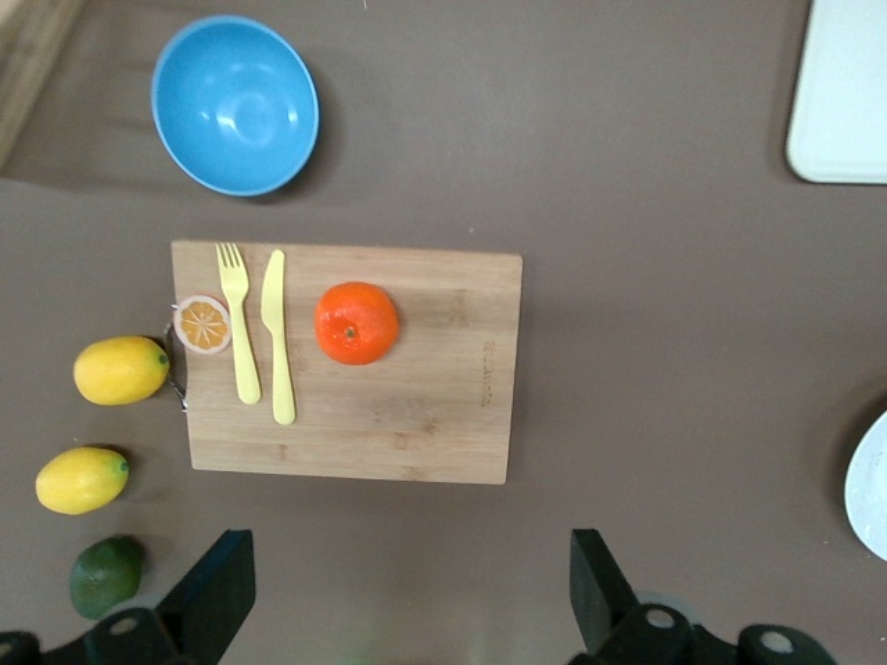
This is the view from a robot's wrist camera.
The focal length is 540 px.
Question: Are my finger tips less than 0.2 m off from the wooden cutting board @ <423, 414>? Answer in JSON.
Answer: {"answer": false}

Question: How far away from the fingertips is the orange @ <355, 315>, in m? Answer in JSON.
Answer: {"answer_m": 0.317}

